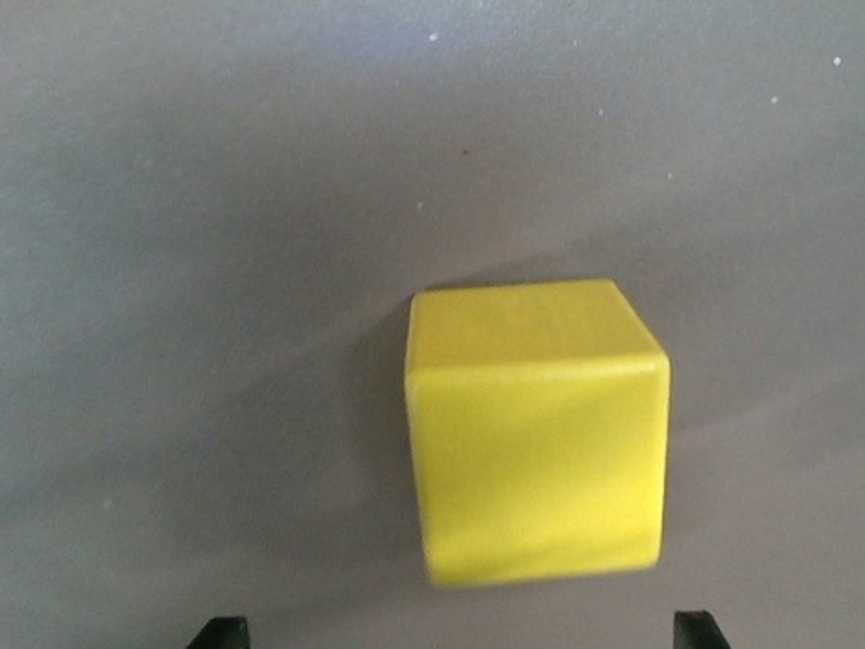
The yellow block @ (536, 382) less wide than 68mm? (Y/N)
Y.
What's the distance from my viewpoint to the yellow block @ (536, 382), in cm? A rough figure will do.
That's 14cm.
